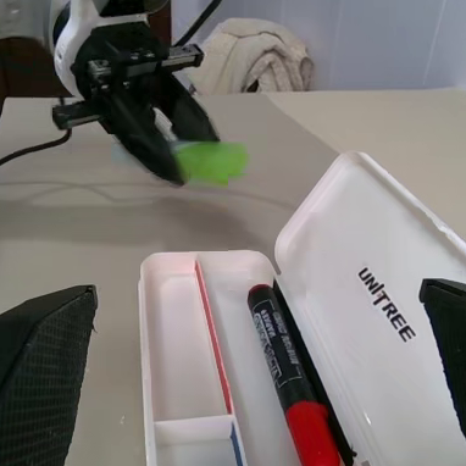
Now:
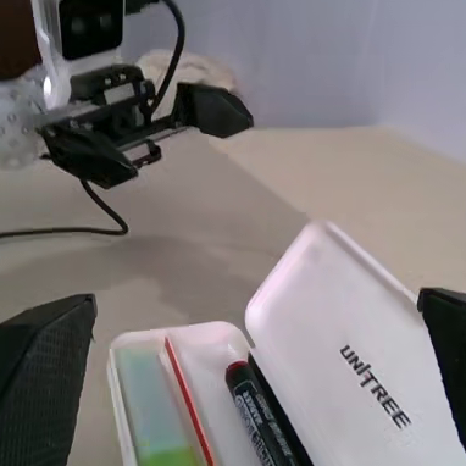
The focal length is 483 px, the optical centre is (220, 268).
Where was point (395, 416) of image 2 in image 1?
[402, 331]
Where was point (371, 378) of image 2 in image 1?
[384, 297]
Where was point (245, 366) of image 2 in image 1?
[268, 288]
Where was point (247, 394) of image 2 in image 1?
[264, 312]
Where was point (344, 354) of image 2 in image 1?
[361, 276]
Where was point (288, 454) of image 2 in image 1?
[295, 363]
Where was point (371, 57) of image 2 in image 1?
[451, 16]
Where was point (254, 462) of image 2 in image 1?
[266, 375]
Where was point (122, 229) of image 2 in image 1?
hidden
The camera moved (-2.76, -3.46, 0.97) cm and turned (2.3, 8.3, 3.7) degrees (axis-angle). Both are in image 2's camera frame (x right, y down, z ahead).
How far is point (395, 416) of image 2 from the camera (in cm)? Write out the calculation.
In image 1: (402, 331)
Lens distortion: small
With the camera's turn undone = (402, 331) rotated by (-2.3, -8.3, -3.7) degrees = (331, 338)
Parallax in y = 338 - 416 = -78 px
Pixels from centre = 338 - 268 = 70 px
Depth = (focal length · move down - pixels from centre · move ahead) / parallax = (483 · (-3.46) - 70 · 0.97) / (-78) = (-1671.18 - 67.9) / (-78) = -1739.08 / (-78) = 22.3 cm
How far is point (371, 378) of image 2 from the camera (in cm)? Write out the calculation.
In image 1: (384, 297)
Lens distortion: small
With the camera's turn undone = (384, 297) rotated by (-2.3, -8.3, -3.7) degrees = (312, 307)
Parallax in y = 307 - 378 = -71 px
Pixels from centre = 307 - 268 = 39 px
Depth = (focal length · move down - pixels from centre · move ahead) / parallax = (483 · (-3.46) - 39 · 0.97) / (-71) = (-1671.18 - 37.83) / (-71) = -1709.01 / (-71) = 24.1 cm
